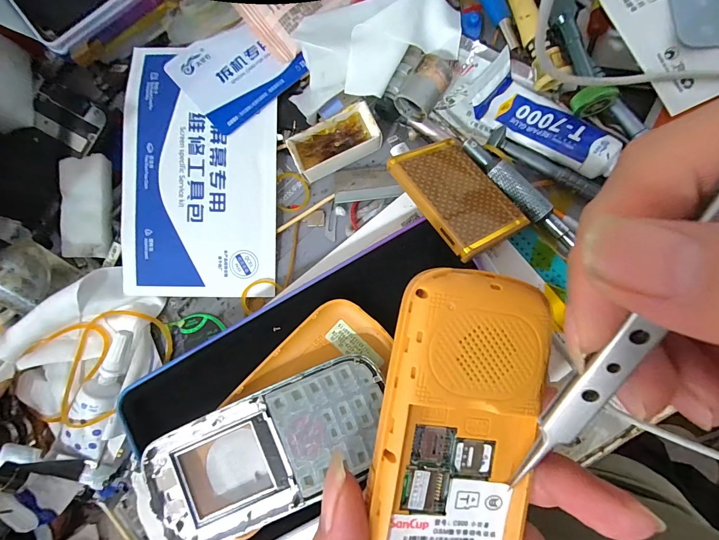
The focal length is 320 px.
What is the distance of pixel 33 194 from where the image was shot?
0.19m

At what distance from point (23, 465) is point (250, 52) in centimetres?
24.8

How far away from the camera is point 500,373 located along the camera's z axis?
100mm

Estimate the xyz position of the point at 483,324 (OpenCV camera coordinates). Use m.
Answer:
(0.038, 0.017, 0.099)

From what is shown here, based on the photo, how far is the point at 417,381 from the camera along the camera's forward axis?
9.6cm

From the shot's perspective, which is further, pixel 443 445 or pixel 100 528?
pixel 100 528

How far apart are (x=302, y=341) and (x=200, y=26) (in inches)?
7.30

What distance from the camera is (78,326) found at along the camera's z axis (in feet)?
0.58

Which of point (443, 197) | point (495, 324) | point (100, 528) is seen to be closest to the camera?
point (495, 324)

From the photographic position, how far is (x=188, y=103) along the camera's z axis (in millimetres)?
177

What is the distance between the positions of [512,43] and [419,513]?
0.714 feet

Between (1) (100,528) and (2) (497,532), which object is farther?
(1) (100,528)

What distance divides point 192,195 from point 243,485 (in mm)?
150

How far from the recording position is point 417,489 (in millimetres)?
103

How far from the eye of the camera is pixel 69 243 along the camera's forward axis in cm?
17.5

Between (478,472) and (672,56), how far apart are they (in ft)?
0.65

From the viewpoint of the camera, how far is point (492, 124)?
17.4cm

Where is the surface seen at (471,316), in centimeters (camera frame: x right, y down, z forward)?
(3.4, 1.4, 9.9)

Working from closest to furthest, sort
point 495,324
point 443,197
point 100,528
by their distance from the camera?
point 495,324 → point 443,197 → point 100,528

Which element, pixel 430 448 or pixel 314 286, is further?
pixel 314 286

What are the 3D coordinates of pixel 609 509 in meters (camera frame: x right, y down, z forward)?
(0.072, 0.069, 0.093)

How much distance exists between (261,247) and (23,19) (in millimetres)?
176

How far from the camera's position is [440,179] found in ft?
0.50
